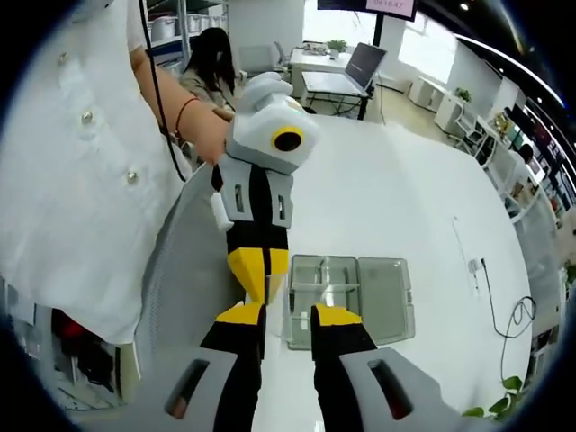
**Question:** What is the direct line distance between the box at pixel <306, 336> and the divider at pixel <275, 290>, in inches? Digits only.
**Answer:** 8.1

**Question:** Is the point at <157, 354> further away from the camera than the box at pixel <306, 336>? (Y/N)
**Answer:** N

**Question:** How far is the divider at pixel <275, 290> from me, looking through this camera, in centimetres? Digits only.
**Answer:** 14.6

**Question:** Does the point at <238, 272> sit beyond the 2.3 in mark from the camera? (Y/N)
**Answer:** Y

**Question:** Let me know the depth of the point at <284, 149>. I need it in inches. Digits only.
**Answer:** 6.2

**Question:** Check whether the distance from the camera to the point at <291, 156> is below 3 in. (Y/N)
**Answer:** N

